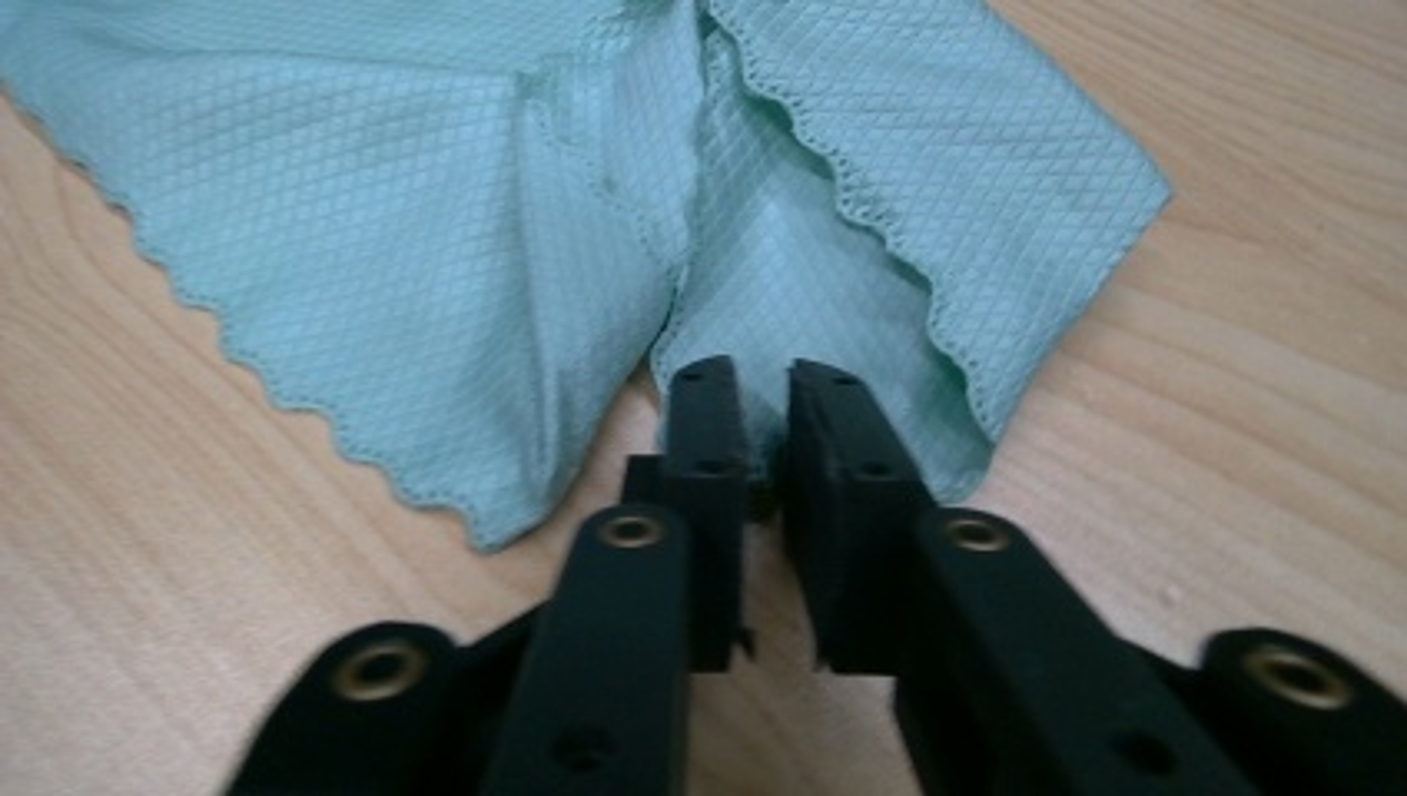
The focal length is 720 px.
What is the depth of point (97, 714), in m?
0.09
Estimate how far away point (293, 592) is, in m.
0.10
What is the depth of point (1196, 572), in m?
0.11
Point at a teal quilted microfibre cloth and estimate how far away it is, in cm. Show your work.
Pixel: (482, 200)
Edge pixels: (170, 275), (1106, 275)
Size in the image = 1106 - 170 = 936 px
Actual size ≈ 15.2 cm
Depth = focal length × actual size / size in the image = 720 × 15.2 / 936 = 11.7 cm
